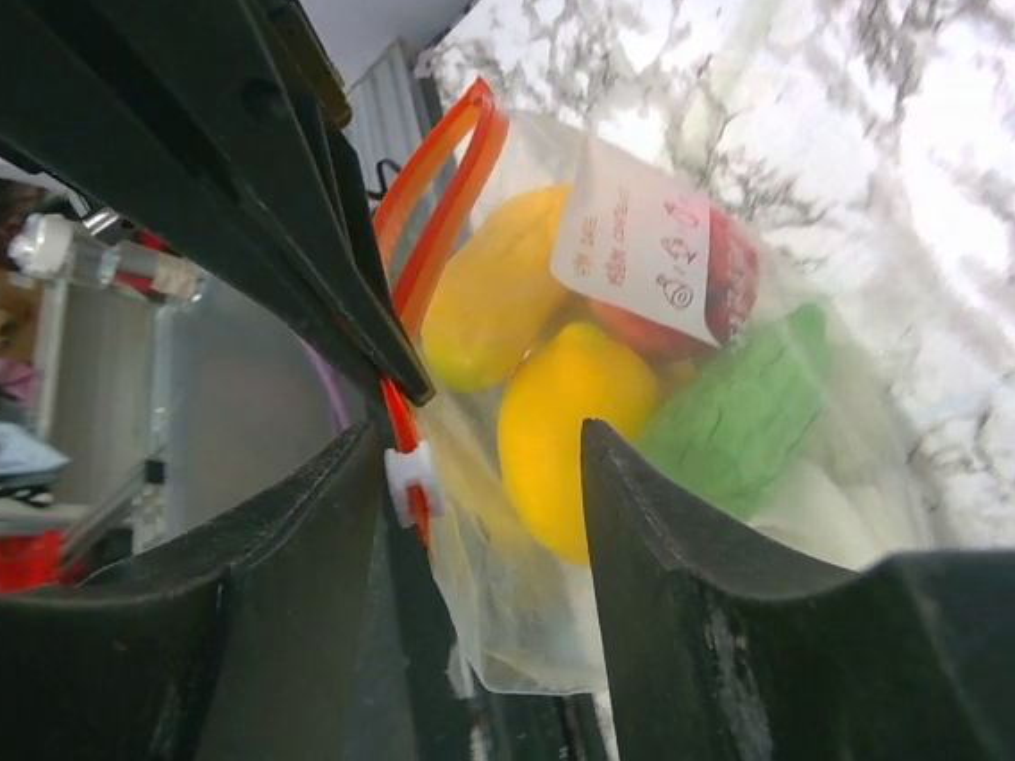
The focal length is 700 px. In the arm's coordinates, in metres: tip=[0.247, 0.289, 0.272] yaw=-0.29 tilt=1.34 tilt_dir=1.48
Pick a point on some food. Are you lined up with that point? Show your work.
Food: pixel (726, 434)
Spot straight below the gripper: (846, 535)
Gap right in the picture: about 0.008 m (measured in the arm's xy plane; from this camera angle, the point appears left of the landing spot)
Gap up in the picture: about 0.019 m
Picture right, in the arm's axes = (cos(yaw), sin(yaw)) = (cos(-0.29), sin(-0.29)) = (0.958, -0.286)
Picture up, in the arm's axes = (-sin(yaw), cos(yaw)) = (0.286, 0.958)
Move = gap right * picture right + gap up * picture up = 0.008 * (0.958, -0.286) + 0.019 * (0.286, 0.958) = (0.013, 0.016) m
Goal = tip + move = (0.247, 0.289) + (0.013, 0.016) = (0.260, 0.305) m
Distance to move = sqrt(0.013^2 + 0.016^2) = 0.021 m
Lined up (within 0.02 m)? 0.021 >= 0.02, so no
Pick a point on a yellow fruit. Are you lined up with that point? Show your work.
Yellow fruit: pixel (535, 459)
Spot straight below the gripper: (846, 535)
Gap right in the picture: about -0.051 m
Gap up in the picture: about 0.016 m
Picture right, in the arm's axes = (cos(yaw), sin(yaw)) = (cos(-0.29), sin(-0.29)) = (0.958, -0.286)
Picture up, in the arm's axes = (-sin(yaw), cos(yaw)) = (0.286, 0.958)
Move = gap right * picture right + gap up * picture up = -0.051 * (0.958, -0.286) + 0.016 * (0.286, 0.958) = (-0.044, 0.030) m
Goal = tip + move = (0.247, 0.289) + (-0.044, 0.030) = (0.203, 0.319) m
Distance to move = sqrt((-0.044)^2 + 0.030^2) = 0.053 m
Lined up (within 0.02 m)? 0.053 >= 0.02, so no
